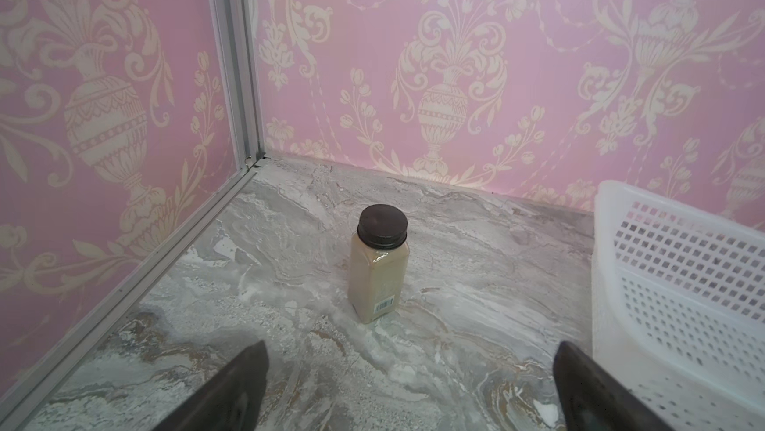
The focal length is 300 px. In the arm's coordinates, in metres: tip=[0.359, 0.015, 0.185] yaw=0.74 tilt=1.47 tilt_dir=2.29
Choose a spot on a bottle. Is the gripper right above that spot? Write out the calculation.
Bottle: pixel (380, 268)
Going straight down, the gripper lands: below the image
Error right in the image ≈ -0.004 m
Error up in the image ≈ 0.126 m
Image right, in the arm's axes = (cos(yaw), sin(yaw)) = (cos(0.74), sin(0.74)) = (0.738, 0.674)
Image up, in the arm's axes = (-sin(yaw), cos(yaw)) = (-0.674, 0.738)
Move = error right · image right + error up · image up = -0.004 · (0.738, 0.674) + 0.126 · (-0.674, 0.738) = (-0.088, 0.090) m
New position = tip + move = (0.359, 0.015) + (-0.088, 0.090) = (0.271, 0.105) m
Length of the move = √((-0.088)² + 0.090²) = 0.126 m
Lined up (within 0.02 m)? 0.126 ≥ 0.02, so no
